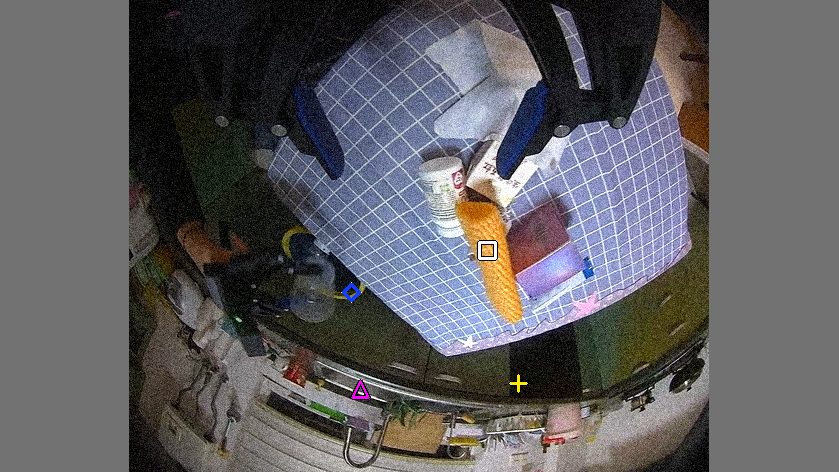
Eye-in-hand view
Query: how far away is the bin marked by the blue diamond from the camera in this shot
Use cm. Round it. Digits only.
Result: 54
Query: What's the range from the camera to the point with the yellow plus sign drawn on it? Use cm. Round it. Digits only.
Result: 77
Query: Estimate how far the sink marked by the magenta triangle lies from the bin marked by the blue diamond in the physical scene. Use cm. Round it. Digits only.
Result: 71
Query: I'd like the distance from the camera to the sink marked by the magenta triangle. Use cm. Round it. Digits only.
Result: 87
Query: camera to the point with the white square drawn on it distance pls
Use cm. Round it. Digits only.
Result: 19
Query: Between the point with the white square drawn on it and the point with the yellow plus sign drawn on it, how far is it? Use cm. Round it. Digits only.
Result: 96
